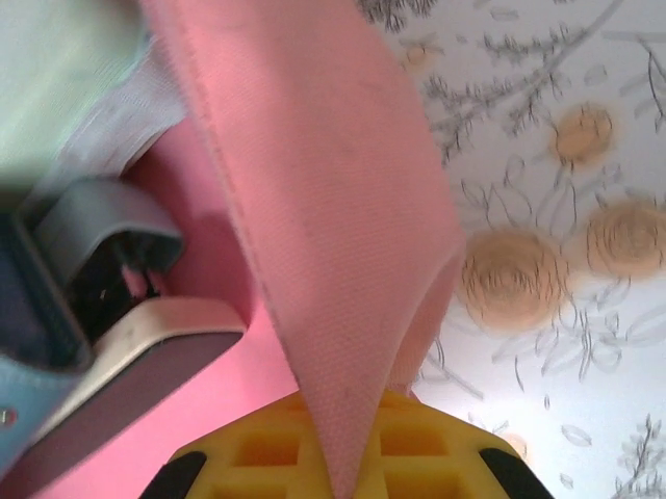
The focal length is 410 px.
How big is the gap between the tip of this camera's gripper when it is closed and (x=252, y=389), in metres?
0.095

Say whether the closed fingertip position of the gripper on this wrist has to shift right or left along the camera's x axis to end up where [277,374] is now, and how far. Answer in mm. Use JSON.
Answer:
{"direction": "left", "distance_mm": 26}

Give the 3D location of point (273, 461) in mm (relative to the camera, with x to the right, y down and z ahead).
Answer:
(-11, 37, 71)

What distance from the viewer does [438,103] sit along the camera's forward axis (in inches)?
6.10

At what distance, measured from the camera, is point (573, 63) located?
5.52 inches

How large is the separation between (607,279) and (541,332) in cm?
2.9

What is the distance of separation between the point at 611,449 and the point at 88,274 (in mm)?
193

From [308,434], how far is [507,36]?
0.490ft

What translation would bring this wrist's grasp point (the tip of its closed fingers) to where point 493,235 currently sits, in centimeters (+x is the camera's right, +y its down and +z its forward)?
(5.8, -4.1, 5.8)

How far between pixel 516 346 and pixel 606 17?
0.119 metres

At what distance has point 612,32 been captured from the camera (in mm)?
136

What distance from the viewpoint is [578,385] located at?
145 millimetres

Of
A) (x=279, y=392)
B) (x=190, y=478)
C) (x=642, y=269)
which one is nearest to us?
(x=190, y=478)

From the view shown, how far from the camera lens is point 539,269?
14.7cm

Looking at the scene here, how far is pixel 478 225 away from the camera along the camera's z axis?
0.153 m

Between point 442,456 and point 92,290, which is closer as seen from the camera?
point 442,456

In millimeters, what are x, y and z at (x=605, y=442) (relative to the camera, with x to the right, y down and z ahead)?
(96, 69, 143)

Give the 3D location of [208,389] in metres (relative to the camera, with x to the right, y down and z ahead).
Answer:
(-0.058, 0.064, 0.183)

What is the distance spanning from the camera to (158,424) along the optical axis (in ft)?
0.638

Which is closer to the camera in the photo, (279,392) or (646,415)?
(646,415)

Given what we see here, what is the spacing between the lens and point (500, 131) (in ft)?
0.488

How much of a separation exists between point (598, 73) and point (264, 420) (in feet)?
0.500

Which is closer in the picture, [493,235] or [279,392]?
[493,235]

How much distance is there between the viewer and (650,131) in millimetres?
134

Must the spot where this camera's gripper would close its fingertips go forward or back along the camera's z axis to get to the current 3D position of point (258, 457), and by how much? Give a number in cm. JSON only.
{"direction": "back", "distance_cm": 2.3}

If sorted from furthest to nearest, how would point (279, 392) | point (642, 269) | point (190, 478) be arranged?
point (279, 392), point (642, 269), point (190, 478)

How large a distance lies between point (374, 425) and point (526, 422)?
0.109 metres
